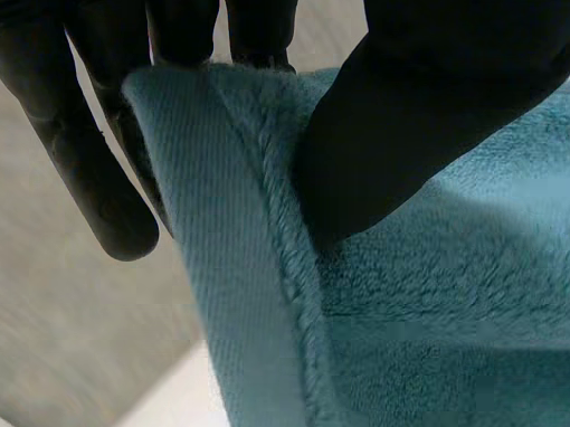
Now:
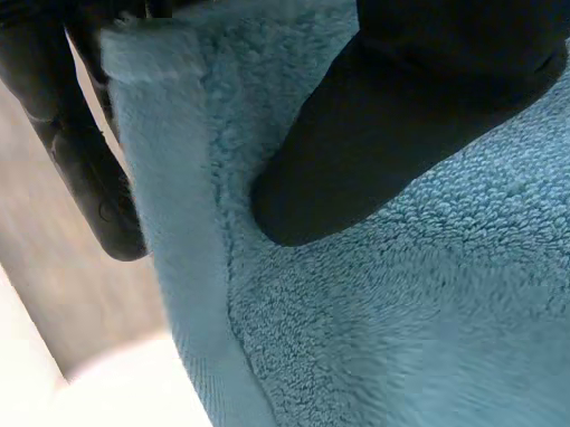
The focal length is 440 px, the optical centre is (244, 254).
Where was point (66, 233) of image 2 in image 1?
[22, 340]
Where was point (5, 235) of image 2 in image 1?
out of view
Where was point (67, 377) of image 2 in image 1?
out of view
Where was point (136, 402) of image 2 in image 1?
out of view
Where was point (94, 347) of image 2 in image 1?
out of view
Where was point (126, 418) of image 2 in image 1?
out of view
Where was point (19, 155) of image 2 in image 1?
out of view
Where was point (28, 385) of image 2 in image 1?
out of view
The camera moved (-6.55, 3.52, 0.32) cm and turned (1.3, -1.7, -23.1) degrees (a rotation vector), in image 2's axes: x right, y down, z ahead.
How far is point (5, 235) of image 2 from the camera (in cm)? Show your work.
In image 1: out of view, so can't triangulate
Estimated depth ≈ 58.7 cm
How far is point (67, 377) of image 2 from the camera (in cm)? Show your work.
In image 1: out of view, so can't triangulate
Estimated depth ≈ 63.4 cm
